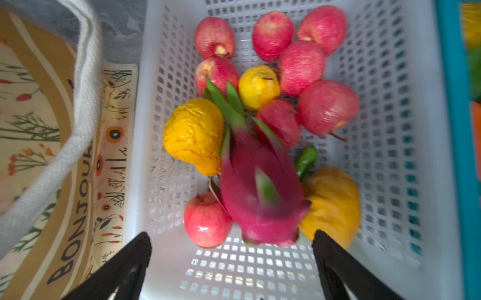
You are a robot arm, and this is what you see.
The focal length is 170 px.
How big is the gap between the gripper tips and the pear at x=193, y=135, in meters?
Measured from the fingertips, the pear at x=193, y=135 is 0.091 m away.

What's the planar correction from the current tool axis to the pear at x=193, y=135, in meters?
To line the gripper up with the pear at x=193, y=135 in its own frame, it should move 0.033 m left and 0.026 m up.

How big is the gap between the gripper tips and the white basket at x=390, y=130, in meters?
Measured from the fingertips, the white basket at x=390, y=130 is 0.177 m away.

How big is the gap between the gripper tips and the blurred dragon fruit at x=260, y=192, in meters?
Measured from the fingertips, the blurred dragon fruit at x=260, y=192 is 0.055 m away.

